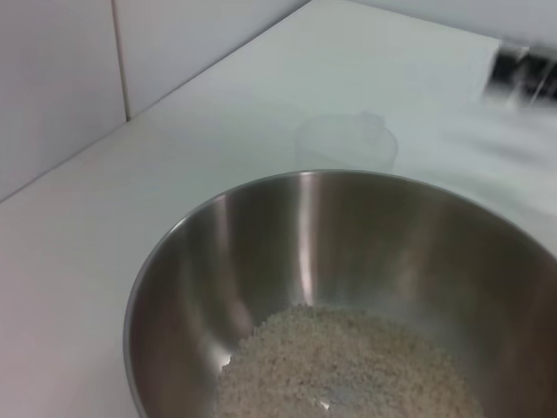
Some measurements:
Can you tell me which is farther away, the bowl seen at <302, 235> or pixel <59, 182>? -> pixel <59, 182>
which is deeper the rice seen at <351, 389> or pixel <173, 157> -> pixel <173, 157>
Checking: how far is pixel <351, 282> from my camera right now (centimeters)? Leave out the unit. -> 37.7
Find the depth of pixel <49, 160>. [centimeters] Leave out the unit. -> 47.4
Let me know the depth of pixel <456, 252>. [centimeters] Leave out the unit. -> 35.0
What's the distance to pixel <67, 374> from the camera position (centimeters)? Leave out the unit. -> 33.7
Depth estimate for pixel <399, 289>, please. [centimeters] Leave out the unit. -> 37.0
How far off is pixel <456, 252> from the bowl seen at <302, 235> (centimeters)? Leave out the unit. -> 9.3
